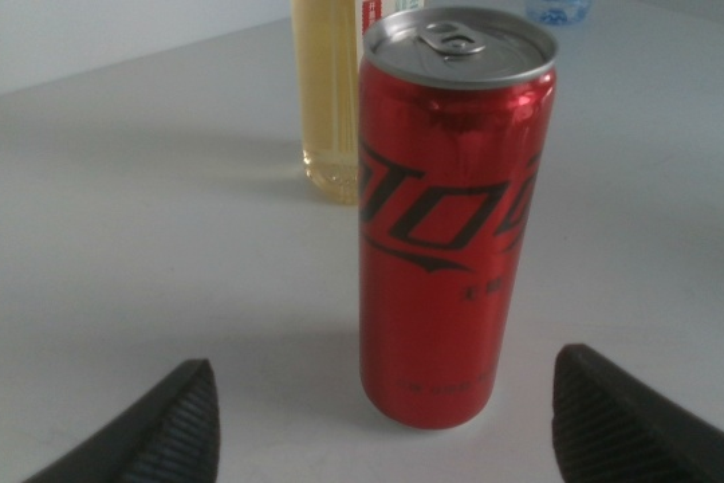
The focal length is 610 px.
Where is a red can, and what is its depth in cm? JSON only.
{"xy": [456, 216], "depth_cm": 16.9}
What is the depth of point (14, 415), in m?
0.243
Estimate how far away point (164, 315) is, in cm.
28.9
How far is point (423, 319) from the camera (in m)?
0.195
